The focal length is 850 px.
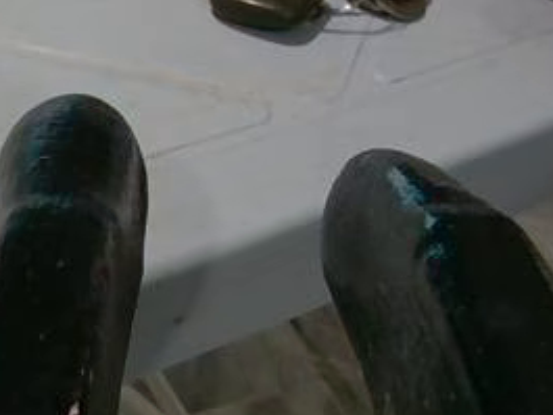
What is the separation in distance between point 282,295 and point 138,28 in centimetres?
9.1

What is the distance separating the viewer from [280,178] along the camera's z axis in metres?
0.21

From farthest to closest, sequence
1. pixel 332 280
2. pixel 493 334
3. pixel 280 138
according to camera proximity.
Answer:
1. pixel 280 138
2. pixel 332 280
3. pixel 493 334

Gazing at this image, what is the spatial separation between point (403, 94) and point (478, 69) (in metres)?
0.03

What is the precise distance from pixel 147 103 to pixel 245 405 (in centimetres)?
79.4

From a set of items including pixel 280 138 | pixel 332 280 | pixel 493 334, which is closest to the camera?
pixel 493 334

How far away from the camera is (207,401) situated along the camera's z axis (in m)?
0.97

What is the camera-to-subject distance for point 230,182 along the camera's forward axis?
0.21 meters

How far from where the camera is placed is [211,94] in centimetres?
23.1

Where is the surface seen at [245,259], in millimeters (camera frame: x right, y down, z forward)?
(-8, 12, 199)

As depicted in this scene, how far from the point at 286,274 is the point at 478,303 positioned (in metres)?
0.14

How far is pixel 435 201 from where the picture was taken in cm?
8.5

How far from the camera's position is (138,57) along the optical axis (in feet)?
0.78

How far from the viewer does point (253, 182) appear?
0.687 ft

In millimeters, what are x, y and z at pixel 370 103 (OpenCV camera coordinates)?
(26, -29, 237)

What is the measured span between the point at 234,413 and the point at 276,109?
782 mm

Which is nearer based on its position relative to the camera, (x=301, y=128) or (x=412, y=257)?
(x=412, y=257)

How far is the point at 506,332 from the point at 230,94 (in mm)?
173

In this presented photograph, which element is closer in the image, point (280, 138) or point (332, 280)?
point (332, 280)

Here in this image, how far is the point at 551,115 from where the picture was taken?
0.24 meters

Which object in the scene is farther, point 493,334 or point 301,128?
point 301,128

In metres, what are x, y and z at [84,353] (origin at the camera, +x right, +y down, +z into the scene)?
(-0.014, 0.011, 0.061)

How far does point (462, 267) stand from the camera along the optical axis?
73 mm
